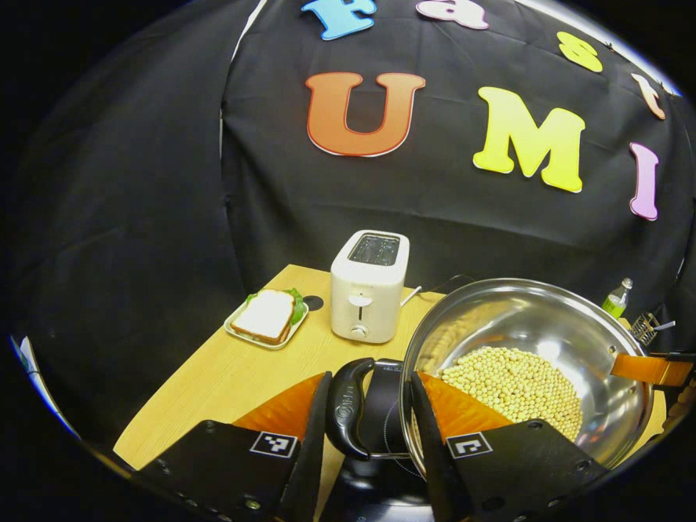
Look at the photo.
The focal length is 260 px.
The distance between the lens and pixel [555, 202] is 499 mm.
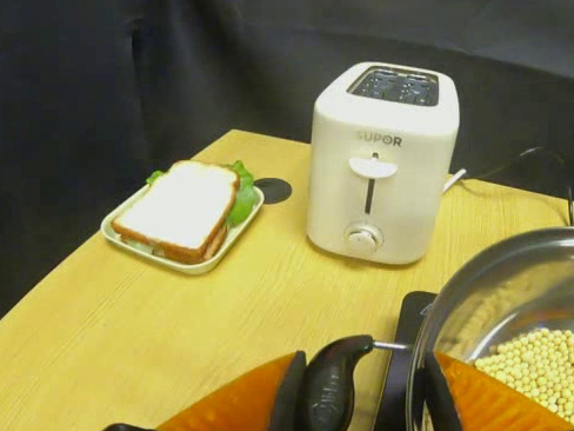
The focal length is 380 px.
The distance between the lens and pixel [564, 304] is 195 mm.
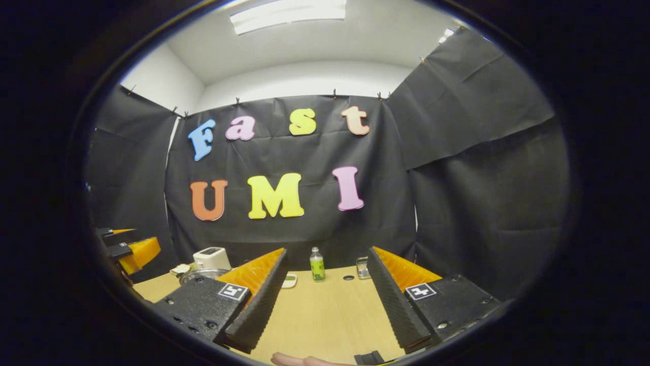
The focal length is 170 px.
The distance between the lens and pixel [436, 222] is 742 mm.
